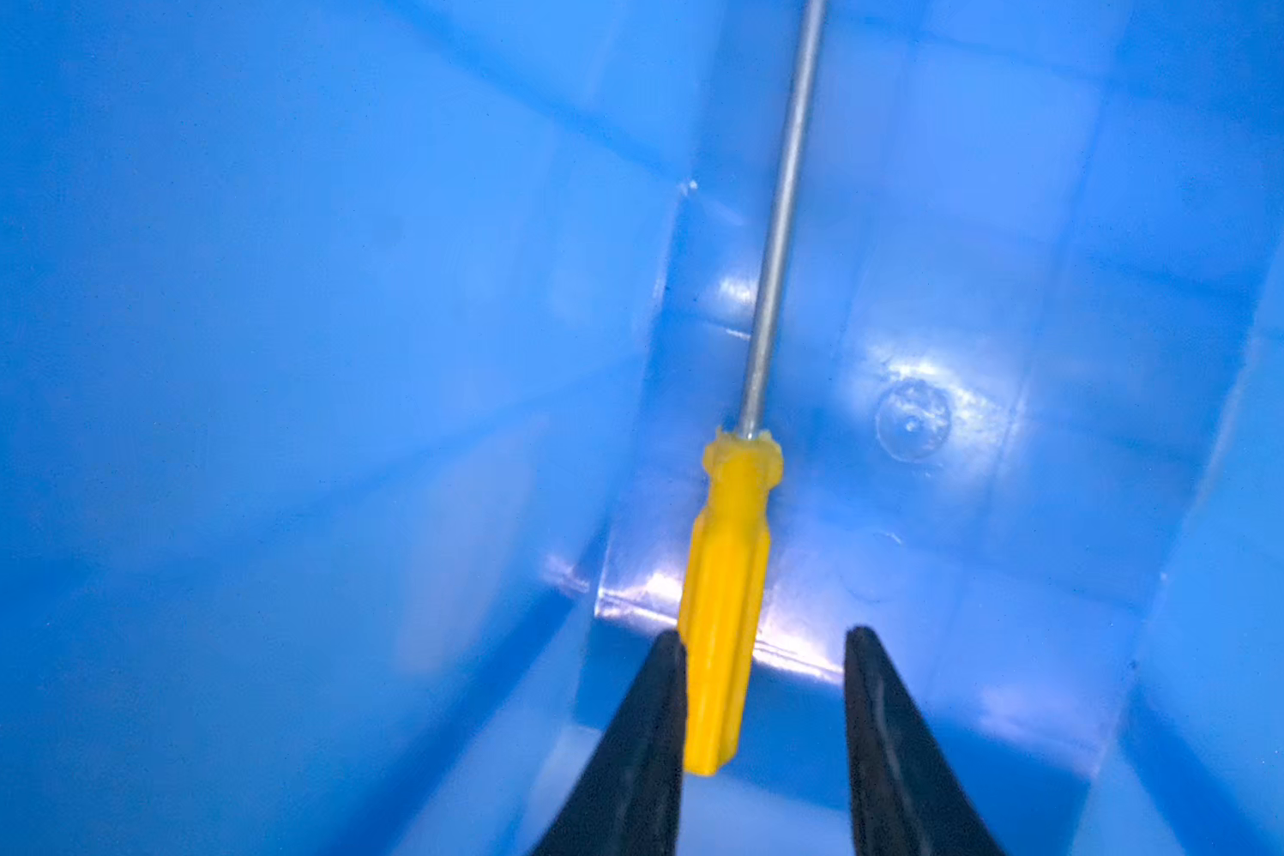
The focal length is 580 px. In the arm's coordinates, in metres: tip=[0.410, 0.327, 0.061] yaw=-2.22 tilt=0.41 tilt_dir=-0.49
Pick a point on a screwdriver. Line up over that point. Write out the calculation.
Screwdriver: at (727, 596)
Where the gripper would land: (736, 576)
Offset right in the image: about -0.002 m
Offset up in the image: about -0.004 m
Image right, in the arm's axes = (cos(yaw), sin(yaw)) = (cos(-2.22), sin(-2.22)) = (-0.605, -0.797)
Image up, in the arm's axes = (-sin(yaw), cos(yaw)) = (0.797, -0.605)
Move = offset right * image right + offset up * image up = -0.002 * (-0.605, -0.797) + (-0.004) * (0.797, -0.605) = (-0.002, 0.004) m
New position = tip + move = (0.410, 0.327) + (-0.002, 0.004) = (0.408, 0.331) m
Length of the move = sqrt((-0.002)^2 + 0.004^2) = 0.004 m
Lined up before moving (within 0.02 m)? 0.004 < 0.02, so yes
